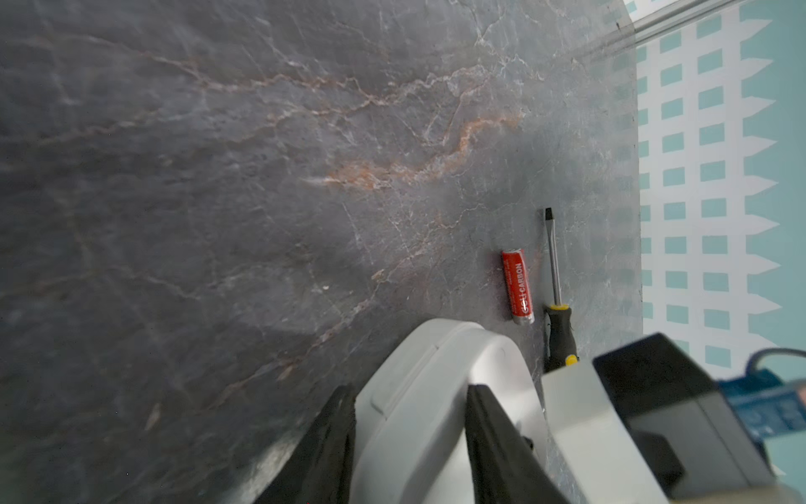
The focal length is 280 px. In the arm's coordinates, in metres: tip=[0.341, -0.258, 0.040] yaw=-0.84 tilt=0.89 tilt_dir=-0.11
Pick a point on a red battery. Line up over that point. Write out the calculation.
Red battery: pixel (516, 275)
Going straight down, the gripper lands at: (405, 403)
Offset right in the picture ≈ 0.109 m
Offset up in the picture ≈ 0.038 m
Picture right, in the arm's axes = (cos(yaw), sin(yaw)) = (cos(-0.84), sin(-0.84)) = (0.667, -0.745)
Picture up, in the arm's axes = (-sin(yaw), cos(yaw)) = (0.745, 0.667)
Move = offset right × picture right + offset up × picture up = 0.109 × (0.667, -0.745) + 0.038 × (0.745, 0.667) = (0.101, -0.056) m
New position = tip + move = (0.341, -0.258) + (0.101, -0.056) = (0.442, -0.314) m
Length of the move = √(0.101² + (-0.056)²) = 0.115 m
Lined up to begin with (within 0.02 m)? 0.115 ≥ 0.02, so no
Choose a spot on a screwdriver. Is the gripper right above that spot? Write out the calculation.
Screwdriver: pixel (561, 337)
Going straight down, the gripper lands at: (405, 403)
Offset right in the picture ≈ 0.173 m
Offset up in the picture ≈ -0.008 m, ignoring height (the point only appears above the landing spot because of the viewpoint)
Picture right, in the arm's axes = (cos(yaw), sin(yaw)) = (cos(-0.84), sin(-0.84)) = (0.667, -0.745)
Picture up, in the arm's axes = (-sin(yaw), cos(yaw)) = (0.745, 0.667)
Move = offset right × picture right + offset up × picture up = 0.173 × (0.667, -0.745) + (-0.008) × (0.745, 0.667) = (0.109, -0.134) m
New position = tip + move = (0.341, -0.258) + (0.109, -0.134) = (0.450, -0.392) m
Length of the move = √(0.109² + (-0.134)²) = 0.173 m
Lined up (within 0.02 m)? 0.173 ≥ 0.02, so no
